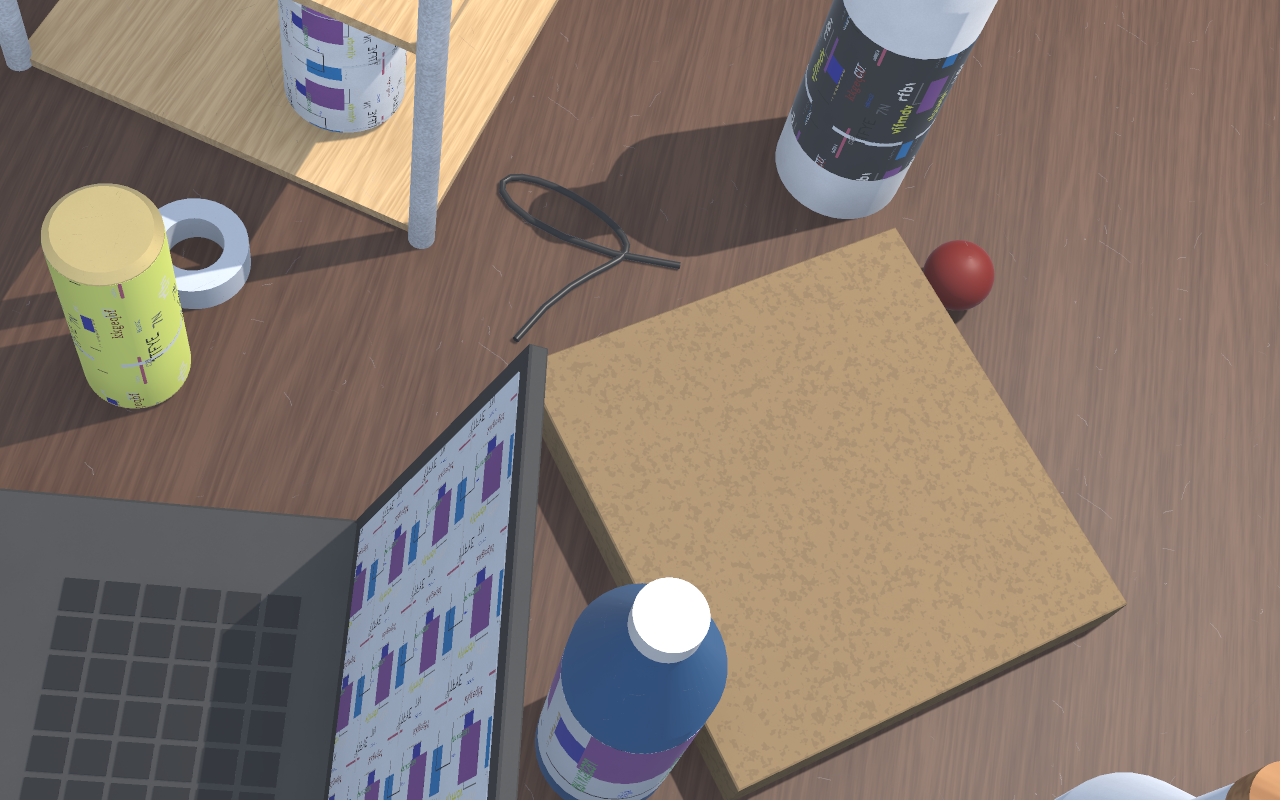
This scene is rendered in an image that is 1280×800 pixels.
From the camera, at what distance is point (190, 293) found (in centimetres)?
84.7

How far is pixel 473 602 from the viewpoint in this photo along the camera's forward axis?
2.059ft

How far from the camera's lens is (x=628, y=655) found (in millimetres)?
636

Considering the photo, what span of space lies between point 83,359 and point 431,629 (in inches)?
10.01

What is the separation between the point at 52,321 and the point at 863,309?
0.428 meters

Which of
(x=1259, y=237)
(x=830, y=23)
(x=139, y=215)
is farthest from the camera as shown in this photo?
(x=1259, y=237)

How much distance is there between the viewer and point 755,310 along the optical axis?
2.881 ft

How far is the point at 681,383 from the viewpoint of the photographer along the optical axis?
2.795 feet

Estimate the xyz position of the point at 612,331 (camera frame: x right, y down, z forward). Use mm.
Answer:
(-15, -37, 894)

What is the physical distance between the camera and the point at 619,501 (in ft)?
2.682

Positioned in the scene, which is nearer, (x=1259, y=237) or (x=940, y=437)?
(x=940, y=437)

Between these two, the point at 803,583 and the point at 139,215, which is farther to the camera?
the point at 803,583

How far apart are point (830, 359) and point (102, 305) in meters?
0.370

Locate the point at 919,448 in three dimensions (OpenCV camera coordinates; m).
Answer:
(0.147, 0.025, 0.856)

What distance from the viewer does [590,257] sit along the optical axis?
0.912m

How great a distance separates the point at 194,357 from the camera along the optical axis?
0.850m

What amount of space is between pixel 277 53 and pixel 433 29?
23.5 centimetres

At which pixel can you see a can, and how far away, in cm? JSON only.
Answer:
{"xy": [118, 293], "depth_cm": 72.6}
